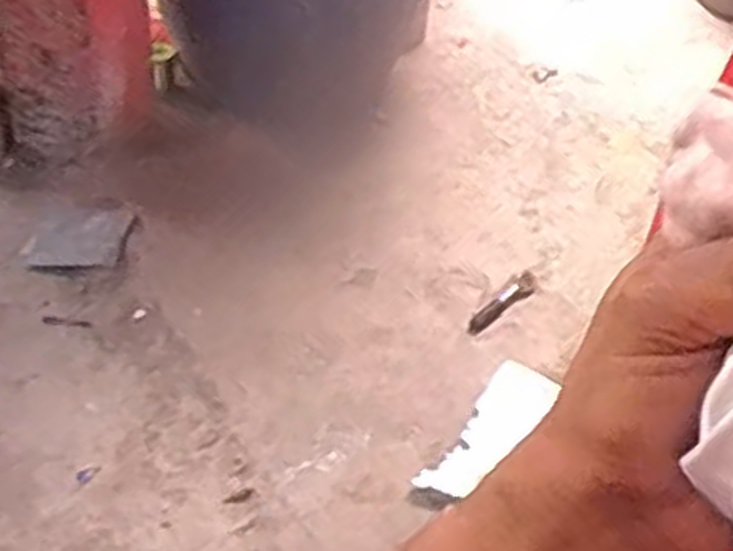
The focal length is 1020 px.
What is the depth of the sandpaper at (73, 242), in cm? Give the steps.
Opposite edges: (31, 239), (126, 238)
Physical size ≈ 14.1 cm
Apparent size = √((126 − 31)² + (239 − 238)²) = 95 px
Depth = focal length × physical size / apparent size = 1020 × 14.1 / 95 = 151.4 cm
